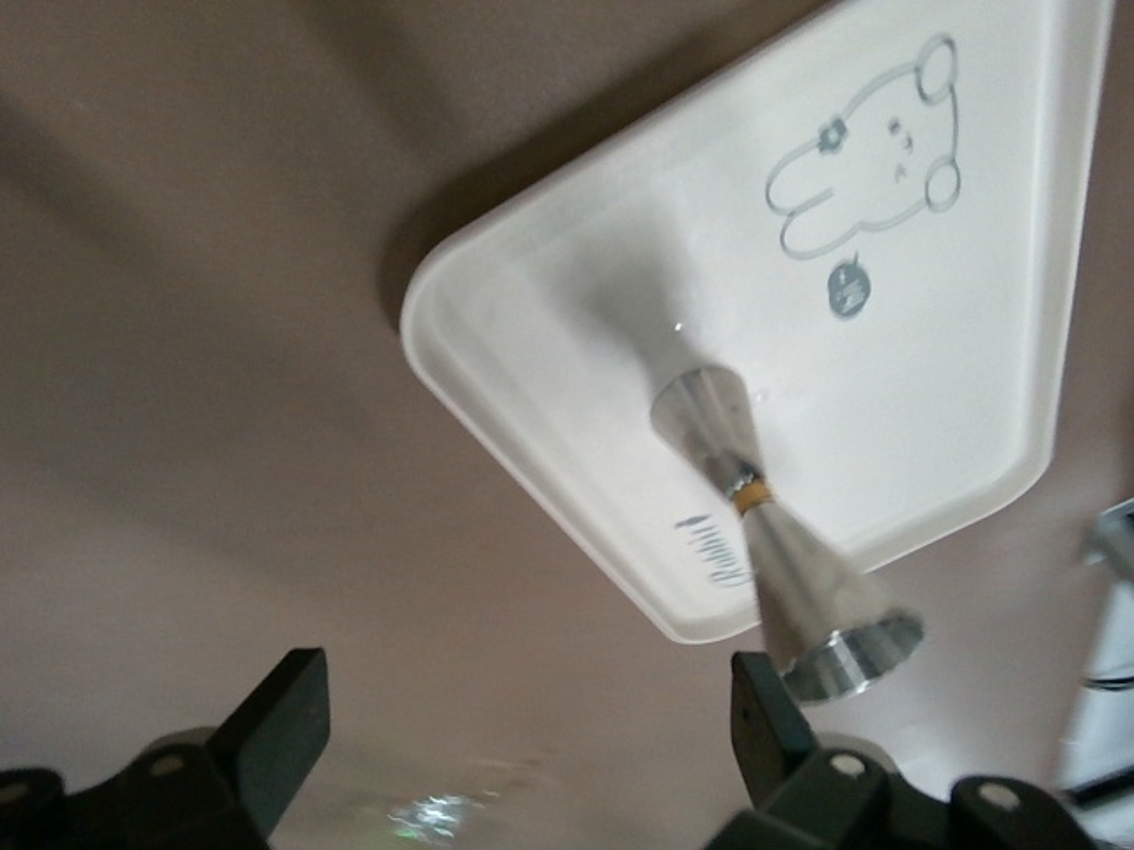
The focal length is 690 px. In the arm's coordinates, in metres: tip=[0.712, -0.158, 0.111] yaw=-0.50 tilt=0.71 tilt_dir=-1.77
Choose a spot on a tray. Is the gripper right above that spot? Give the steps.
Tray: at (534, 381)
Where the gripper would land: (464, 413)
Error right in the image ≈ 0.026 m
Error up in the image ≈ 0.002 m
Image right, in the arm's axes = (cos(yaw), sin(yaw)) = (cos(-0.50), sin(-0.50)) = (0.878, -0.479)
Image up, in the arm's axes = (-sin(yaw), cos(yaw)) = (0.479, 0.878)
Move = error right · image right + error up · image up = 0.026 · (0.878, -0.479) + 0.002 · (0.479, 0.878) = (0.024, -0.011) m
Goal = tip + move = (0.712, -0.158) + (0.024, -0.011) = (0.736, -0.169) m
Length of the move = √(0.024² + (-0.011)²) = 0.026 m
Lined up (within 0.02 m)? 0.026 ≥ 0.02, so no
